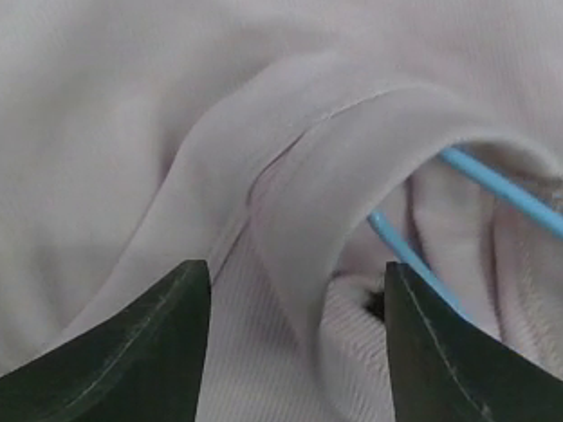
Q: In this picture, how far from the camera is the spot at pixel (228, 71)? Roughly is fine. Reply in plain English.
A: It's 184 millimeters away.
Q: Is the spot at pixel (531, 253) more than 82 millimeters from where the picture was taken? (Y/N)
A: Y.
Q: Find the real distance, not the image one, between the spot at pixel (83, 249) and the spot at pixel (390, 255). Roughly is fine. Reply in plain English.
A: I'd say 79 millimeters.
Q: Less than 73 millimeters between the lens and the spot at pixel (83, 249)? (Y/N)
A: N.
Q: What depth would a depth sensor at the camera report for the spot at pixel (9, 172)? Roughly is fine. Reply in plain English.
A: Roughly 171 millimeters.
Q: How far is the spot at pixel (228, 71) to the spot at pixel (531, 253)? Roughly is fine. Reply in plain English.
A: About 94 millimeters apart.
